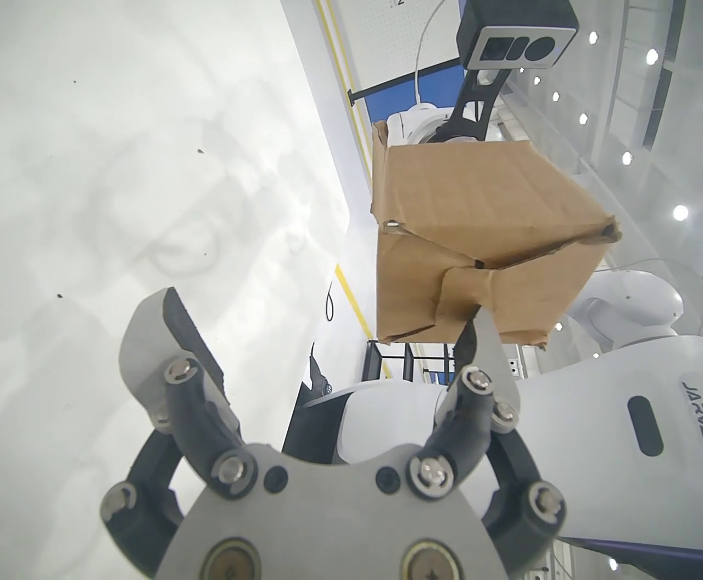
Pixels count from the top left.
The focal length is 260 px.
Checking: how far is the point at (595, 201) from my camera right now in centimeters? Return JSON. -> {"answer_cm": 9.3}
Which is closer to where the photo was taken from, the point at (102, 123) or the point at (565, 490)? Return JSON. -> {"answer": "point at (102, 123)"}
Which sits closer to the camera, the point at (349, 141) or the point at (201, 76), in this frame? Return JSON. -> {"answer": "point at (201, 76)"}
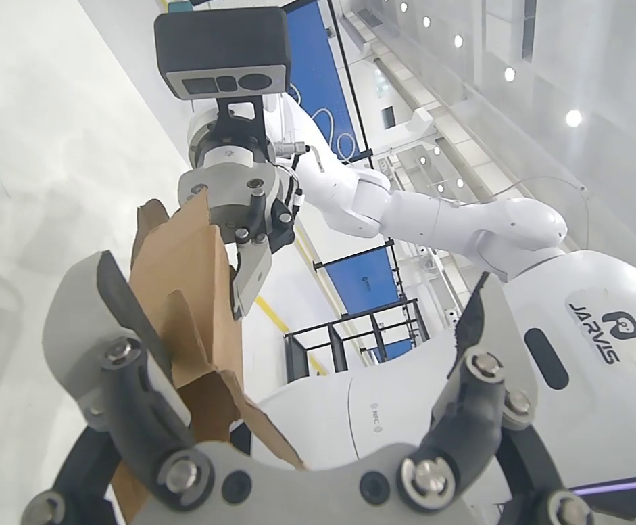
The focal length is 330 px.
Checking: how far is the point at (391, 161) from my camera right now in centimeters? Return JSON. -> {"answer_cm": 620.9}
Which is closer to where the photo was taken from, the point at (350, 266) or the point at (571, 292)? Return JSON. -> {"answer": "point at (571, 292)"}
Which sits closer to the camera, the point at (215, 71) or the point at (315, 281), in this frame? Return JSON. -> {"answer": "point at (215, 71)"}
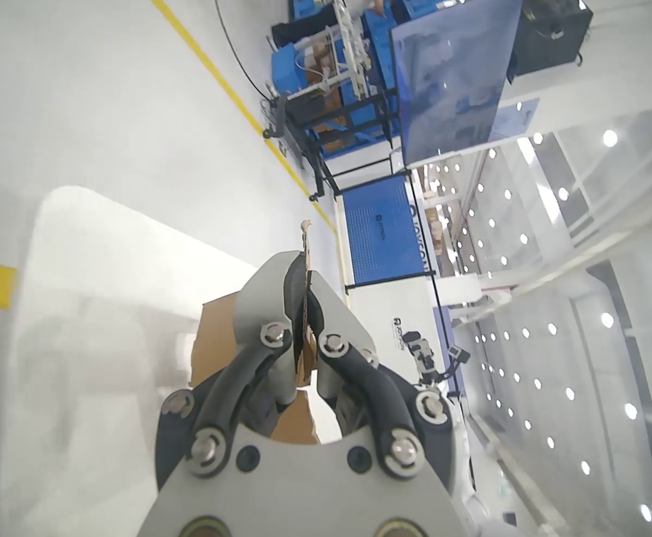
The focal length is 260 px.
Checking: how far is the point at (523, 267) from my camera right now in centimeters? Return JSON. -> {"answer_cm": 474.6}
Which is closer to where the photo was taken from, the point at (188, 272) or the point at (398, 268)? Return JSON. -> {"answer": "point at (188, 272)"}
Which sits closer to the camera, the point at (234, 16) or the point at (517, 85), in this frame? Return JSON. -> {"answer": "point at (234, 16)"}
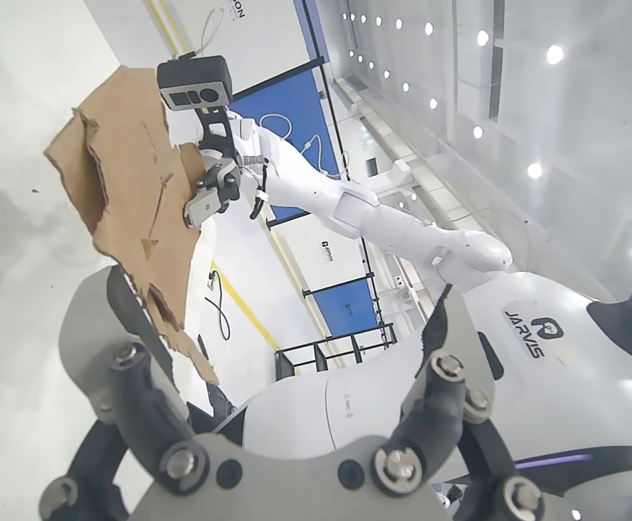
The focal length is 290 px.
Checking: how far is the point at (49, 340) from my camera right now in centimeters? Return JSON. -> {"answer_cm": 24.6}
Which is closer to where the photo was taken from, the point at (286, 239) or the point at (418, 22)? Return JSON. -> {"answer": "point at (286, 239)"}
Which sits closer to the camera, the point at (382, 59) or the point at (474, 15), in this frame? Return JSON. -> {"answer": "point at (474, 15)"}
